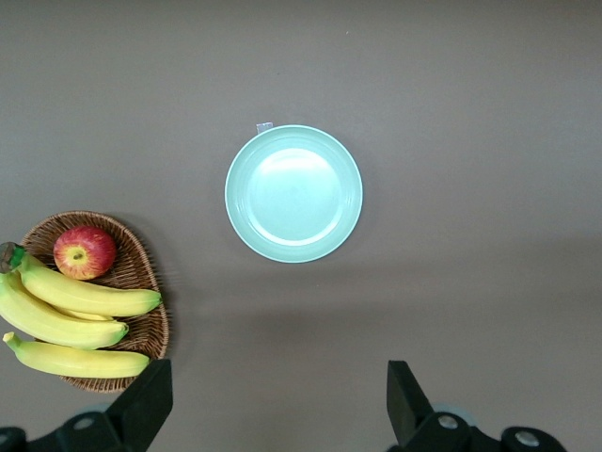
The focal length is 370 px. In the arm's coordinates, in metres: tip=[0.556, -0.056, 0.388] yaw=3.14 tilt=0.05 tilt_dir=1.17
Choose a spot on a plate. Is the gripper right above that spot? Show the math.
Plate: at (293, 181)
Spot straight below the gripper: (301, 238)
Error right in the picture ≈ -0.010 m
Error up in the picture ≈ 0.085 m
Picture right, in the arm's axes = (cos(yaw), sin(yaw)) = (cos(3.14), sin(3.14)) = (-1.000, 0.002)
Picture up, in the arm's axes = (-sin(yaw), cos(yaw)) = (-0.002, -1.000)
Move = error right × picture right + error up × picture up = -0.010 × (-1.000, 0.002) + 0.085 × (-0.002, -1.000) = (0.010, -0.085) m
New position = tip + move = (0.556, -0.056) + (0.010, -0.085) = (0.566, -0.141) m
Distance to move = √(0.010² + (-0.085)²) = 0.086 m
Lined up (within 0.02 m)? 0.086 ≥ 0.02, so no
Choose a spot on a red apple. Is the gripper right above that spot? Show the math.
Red apple: at (85, 249)
Spot straight below the gripper: (301, 238)
Error right in the picture ≈ -0.297 m
Error up in the picture ≈ 0.000 m
Picture right, in the arm's axes = (cos(yaw), sin(yaw)) = (cos(3.14), sin(3.14)) = (-1.000, 0.002)
Picture up, in the arm's axes = (-sin(yaw), cos(yaw)) = (-0.002, -1.000)
Move = error right × picture right + error up × picture up = -0.297 × (-1.000, 0.002) + 0.000 × (-0.002, -1.000) = (0.297, -0.001) m
New position = tip + move = (0.556, -0.056) + (0.297, -0.001) = (0.853, -0.057) m
Distance to move = √(0.297² + (-0.001)²) = 0.297 m
Lined up (within 0.02 m)? 0.297 ≥ 0.02, so no
